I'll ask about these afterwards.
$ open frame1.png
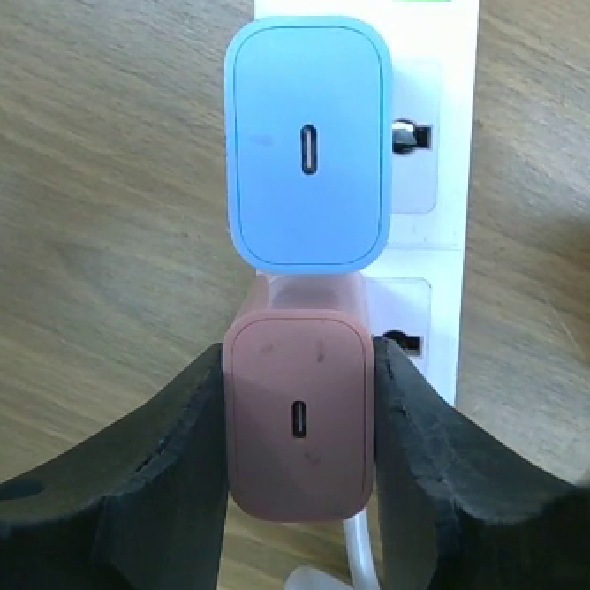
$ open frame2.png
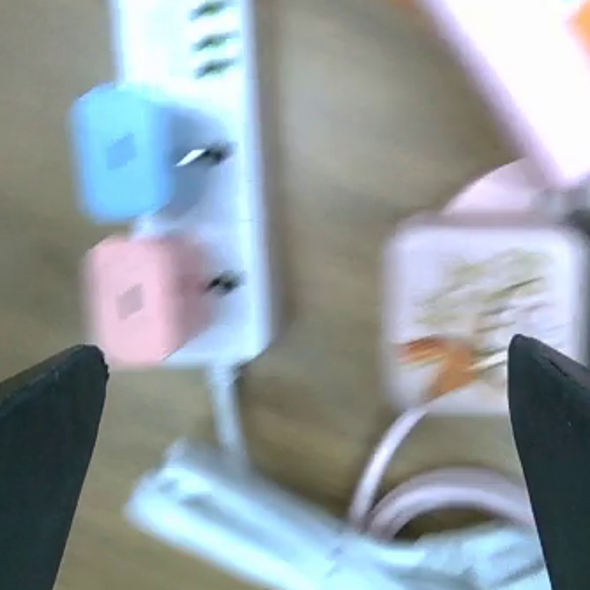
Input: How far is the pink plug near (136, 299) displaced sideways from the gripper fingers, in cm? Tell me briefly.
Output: 5.6 centimeters to the left.
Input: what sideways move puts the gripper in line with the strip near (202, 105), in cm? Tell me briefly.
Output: About 4.1 centimeters to the left.
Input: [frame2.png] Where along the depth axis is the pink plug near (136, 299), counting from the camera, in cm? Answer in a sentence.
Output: It's 22.6 centimeters away.
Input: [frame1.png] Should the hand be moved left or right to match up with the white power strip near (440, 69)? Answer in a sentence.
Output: It's right for the white power strip near (440, 69).
